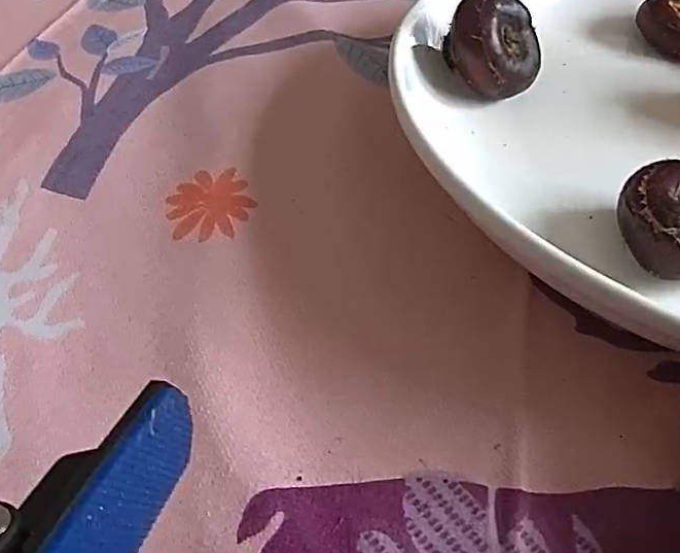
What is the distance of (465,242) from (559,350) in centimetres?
4.7

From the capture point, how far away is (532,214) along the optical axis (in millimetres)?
197

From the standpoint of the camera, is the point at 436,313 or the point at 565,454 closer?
the point at 565,454

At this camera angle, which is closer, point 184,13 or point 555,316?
point 555,316

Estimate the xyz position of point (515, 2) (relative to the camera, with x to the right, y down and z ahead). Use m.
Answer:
(0.066, -0.106, 0.222)

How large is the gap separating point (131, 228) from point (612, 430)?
0.162 m

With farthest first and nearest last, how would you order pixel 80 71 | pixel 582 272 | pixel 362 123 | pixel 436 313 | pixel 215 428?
pixel 80 71
pixel 362 123
pixel 436 313
pixel 215 428
pixel 582 272

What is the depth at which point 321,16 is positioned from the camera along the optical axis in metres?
0.295

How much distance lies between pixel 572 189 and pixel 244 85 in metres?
0.142

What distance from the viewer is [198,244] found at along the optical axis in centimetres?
20.2

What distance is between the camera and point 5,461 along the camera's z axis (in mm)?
152

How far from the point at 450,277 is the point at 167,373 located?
3.46 inches

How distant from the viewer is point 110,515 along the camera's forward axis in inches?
3.47

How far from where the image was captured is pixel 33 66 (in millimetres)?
277

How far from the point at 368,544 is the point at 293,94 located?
0.179 meters

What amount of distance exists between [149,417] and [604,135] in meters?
0.198

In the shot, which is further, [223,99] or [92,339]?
[223,99]

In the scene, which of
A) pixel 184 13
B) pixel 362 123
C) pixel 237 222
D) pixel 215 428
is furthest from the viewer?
pixel 184 13

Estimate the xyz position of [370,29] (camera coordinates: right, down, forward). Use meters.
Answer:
(0.013, -0.121, 0.295)

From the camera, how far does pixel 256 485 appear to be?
0.491 ft

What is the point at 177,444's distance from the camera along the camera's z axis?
11.3 centimetres

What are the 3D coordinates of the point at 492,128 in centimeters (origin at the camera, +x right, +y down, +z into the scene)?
(5.6, -5.5, 22.5)

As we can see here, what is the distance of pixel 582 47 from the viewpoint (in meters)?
0.269
